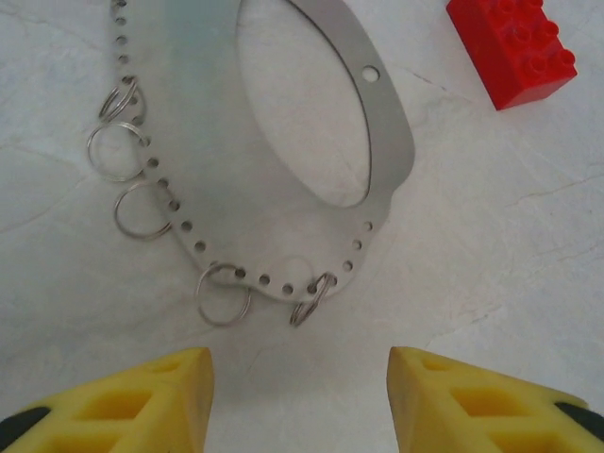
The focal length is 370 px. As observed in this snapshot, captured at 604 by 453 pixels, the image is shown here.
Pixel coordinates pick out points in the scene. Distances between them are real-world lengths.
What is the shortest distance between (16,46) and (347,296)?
0.174 meters

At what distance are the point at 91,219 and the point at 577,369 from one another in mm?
209

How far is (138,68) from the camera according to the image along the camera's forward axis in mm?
161

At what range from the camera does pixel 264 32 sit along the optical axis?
17.5 cm

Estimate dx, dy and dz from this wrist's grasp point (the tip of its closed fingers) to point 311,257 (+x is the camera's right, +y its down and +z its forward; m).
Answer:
(0.005, -0.023, 0.059)

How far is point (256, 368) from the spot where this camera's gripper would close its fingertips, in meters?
0.051

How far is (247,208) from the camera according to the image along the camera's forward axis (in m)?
0.152

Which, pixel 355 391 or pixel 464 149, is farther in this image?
pixel 464 149

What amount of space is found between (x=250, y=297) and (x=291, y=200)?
0.142ft

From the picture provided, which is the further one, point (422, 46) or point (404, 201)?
point (422, 46)

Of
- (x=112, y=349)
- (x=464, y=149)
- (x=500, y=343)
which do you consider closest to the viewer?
(x=112, y=349)

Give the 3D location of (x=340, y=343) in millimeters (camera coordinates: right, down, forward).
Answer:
(17, 45, 145)

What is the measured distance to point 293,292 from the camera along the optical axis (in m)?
0.147

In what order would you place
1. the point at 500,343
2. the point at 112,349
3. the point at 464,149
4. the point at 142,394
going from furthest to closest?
1. the point at 464,149
2. the point at 500,343
3. the point at 112,349
4. the point at 142,394

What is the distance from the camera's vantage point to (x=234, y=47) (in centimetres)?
17.0

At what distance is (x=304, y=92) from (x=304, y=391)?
0.417ft

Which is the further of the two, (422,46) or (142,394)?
(422,46)

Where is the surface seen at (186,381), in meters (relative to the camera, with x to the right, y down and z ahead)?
(-0.022, 0.031, 0.075)

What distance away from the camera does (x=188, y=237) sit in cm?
14.5

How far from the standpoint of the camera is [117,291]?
13.8 cm

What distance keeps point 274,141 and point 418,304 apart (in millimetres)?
92

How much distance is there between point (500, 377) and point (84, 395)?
0.261 ft

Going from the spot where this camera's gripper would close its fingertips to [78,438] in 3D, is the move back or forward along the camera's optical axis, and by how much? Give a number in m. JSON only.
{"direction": "back", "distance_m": 0.034}

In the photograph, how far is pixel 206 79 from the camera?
6.47 inches

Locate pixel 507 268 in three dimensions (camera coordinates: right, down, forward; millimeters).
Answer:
(93, 18, 163)

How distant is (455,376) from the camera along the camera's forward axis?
0.073 m

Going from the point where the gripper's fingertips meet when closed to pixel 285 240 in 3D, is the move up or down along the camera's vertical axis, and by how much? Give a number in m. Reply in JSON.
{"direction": "up", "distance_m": 0.030}
